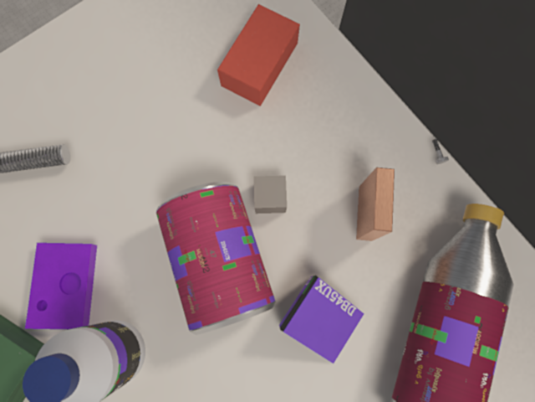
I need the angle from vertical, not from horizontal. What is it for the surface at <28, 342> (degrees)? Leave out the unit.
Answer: 0
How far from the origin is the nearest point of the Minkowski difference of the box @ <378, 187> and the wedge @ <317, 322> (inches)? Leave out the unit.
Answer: 2.1
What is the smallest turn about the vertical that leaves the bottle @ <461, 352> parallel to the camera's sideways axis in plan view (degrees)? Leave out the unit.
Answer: 71
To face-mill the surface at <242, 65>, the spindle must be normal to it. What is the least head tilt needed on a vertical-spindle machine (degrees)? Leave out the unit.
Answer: 0
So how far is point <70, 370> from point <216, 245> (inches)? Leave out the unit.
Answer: 4.9
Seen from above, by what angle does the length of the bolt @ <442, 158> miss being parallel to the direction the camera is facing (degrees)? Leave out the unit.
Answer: 14
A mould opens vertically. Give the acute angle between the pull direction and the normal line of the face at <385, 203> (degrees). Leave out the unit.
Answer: 0
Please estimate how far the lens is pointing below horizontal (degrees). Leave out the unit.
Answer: 78
